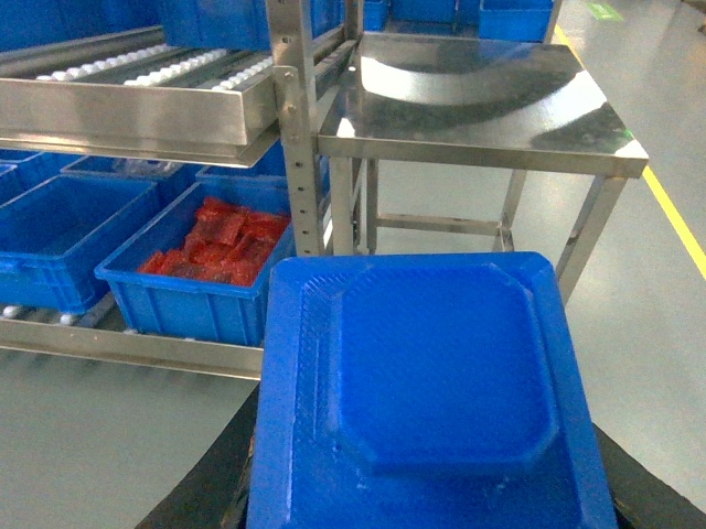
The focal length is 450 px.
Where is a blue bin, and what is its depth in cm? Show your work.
Location: (423, 401)
Edge pixels: (260, 391), (583, 391)
Size in pixels = 583 - 260 = 323 px
True size ≈ 4.6 cm
Distance = focal length * true size / size in pixels = 450 * 4.6 / 323 = 6.4 cm
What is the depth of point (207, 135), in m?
0.593
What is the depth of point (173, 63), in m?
1.007
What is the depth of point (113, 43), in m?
0.954
